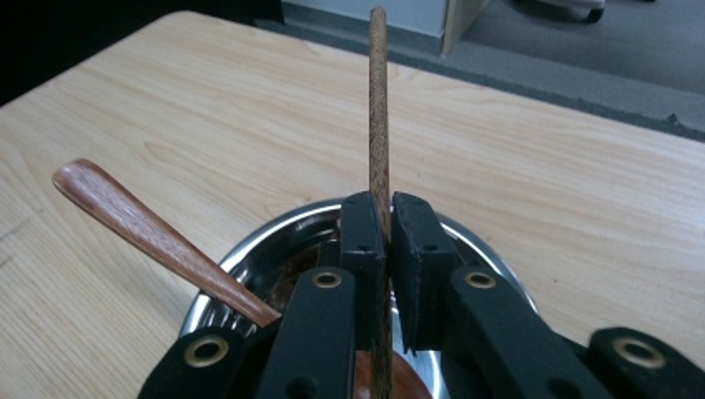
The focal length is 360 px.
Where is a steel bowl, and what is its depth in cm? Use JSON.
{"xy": [474, 245], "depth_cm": 14.8}
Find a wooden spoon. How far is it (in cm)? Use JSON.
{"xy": [150, 228], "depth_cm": 14.4}
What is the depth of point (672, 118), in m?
1.118
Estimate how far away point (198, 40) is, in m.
0.379
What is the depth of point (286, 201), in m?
0.237
